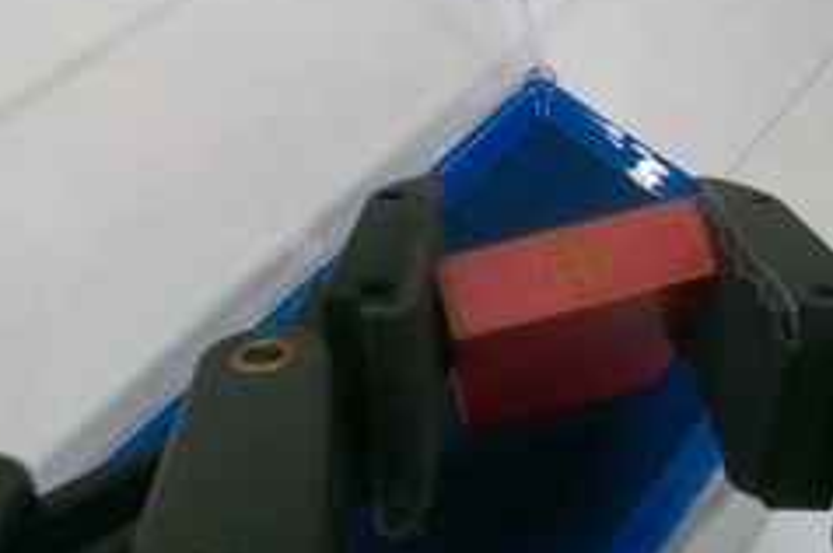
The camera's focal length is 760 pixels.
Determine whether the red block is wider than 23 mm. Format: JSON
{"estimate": true}
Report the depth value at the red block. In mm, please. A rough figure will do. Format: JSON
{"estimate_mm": 96}
